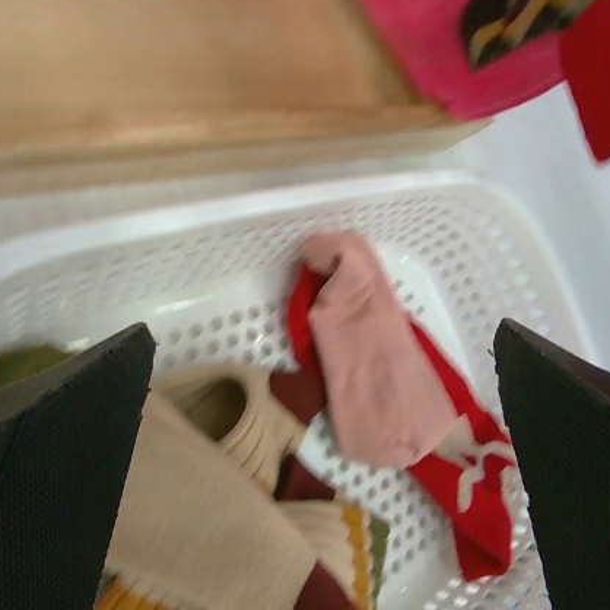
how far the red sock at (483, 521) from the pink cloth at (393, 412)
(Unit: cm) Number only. 8.7
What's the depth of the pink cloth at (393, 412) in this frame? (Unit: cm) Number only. 30.6
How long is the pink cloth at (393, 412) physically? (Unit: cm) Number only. 13.5
